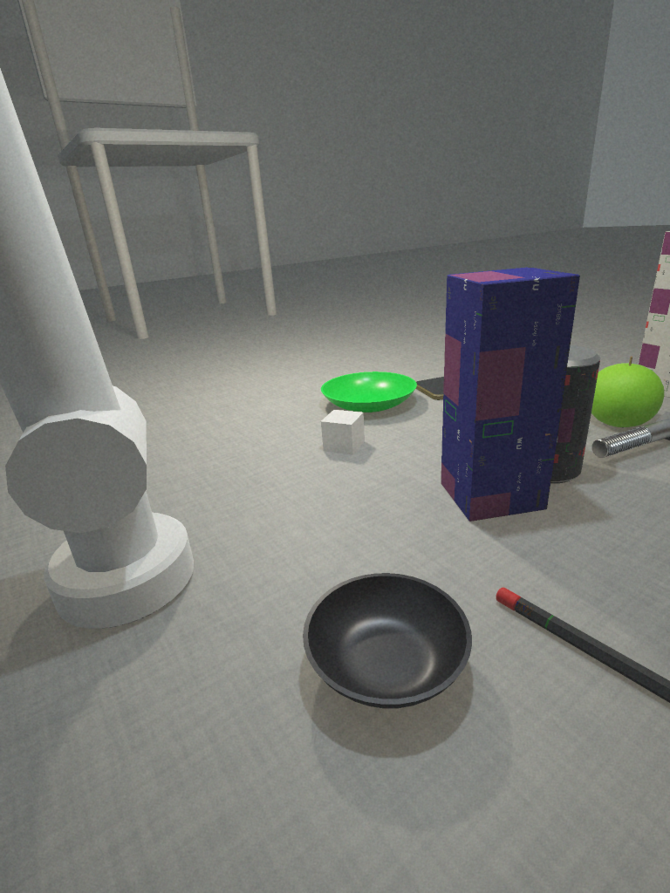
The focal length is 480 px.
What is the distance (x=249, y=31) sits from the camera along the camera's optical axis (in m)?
2.570

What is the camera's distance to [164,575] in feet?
1.117

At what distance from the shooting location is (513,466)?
40.2cm

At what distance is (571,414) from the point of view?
431 millimetres

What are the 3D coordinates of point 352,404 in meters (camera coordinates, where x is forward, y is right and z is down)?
(0.632, 0.022, -0.056)

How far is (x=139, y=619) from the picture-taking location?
33.9 cm

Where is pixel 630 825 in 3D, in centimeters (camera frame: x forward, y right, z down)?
(20.9, 12.8, 16.4)

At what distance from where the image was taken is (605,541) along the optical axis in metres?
0.383

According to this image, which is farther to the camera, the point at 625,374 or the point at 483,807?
the point at 625,374

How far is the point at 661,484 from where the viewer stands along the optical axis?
452mm

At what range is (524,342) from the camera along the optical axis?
0.357 m

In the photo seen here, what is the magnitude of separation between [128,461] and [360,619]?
0.180 meters

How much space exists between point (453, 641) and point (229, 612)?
0.155 m

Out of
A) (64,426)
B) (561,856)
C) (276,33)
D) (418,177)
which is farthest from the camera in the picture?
(418,177)

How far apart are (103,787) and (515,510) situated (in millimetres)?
347

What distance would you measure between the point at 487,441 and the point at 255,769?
0.275 meters

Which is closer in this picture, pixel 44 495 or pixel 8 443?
pixel 44 495
